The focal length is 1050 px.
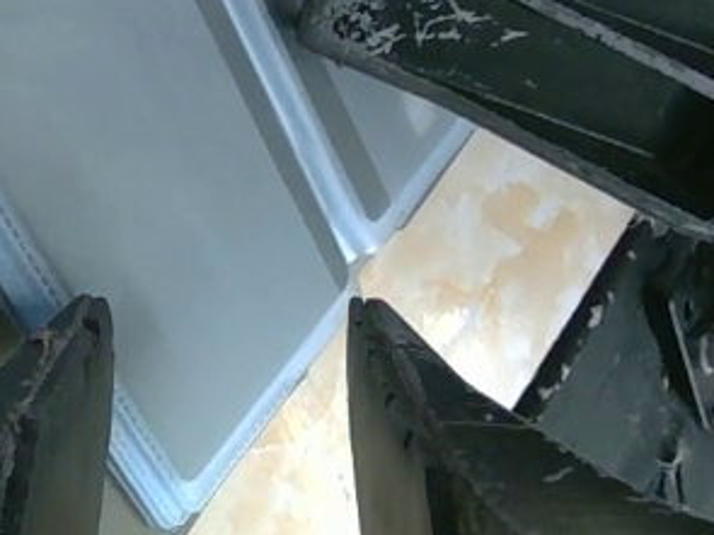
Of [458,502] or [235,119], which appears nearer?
[458,502]

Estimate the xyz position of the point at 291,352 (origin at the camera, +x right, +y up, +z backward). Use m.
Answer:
(-0.013, -0.016, -0.199)

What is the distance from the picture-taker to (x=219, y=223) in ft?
0.60

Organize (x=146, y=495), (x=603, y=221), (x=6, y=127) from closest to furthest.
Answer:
(x=6, y=127) → (x=146, y=495) → (x=603, y=221)

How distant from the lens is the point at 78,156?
157 mm

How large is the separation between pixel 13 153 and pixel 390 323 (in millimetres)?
60

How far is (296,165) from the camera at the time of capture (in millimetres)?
199

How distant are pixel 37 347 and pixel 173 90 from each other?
0.220ft

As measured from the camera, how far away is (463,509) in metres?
0.08

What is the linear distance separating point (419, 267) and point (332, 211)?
43 millimetres

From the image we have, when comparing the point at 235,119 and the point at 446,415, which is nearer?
the point at 446,415

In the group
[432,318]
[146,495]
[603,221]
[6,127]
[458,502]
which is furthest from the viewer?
[603,221]

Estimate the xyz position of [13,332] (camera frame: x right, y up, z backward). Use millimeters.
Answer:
(-50, -10, -149)

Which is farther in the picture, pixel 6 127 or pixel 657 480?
pixel 657 480

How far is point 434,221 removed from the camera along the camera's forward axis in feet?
0.82

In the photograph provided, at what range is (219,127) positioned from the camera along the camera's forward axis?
18.1cm

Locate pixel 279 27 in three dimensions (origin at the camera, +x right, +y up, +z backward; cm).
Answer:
(-1.5, 4.5, -19.3)

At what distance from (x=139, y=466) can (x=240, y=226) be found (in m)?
0.05

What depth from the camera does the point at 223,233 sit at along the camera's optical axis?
18.3 cm

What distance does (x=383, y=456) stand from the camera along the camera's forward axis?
11.1 cm

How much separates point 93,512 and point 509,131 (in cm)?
10.1

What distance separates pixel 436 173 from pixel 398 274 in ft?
0.08

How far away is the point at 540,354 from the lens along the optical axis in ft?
0.96
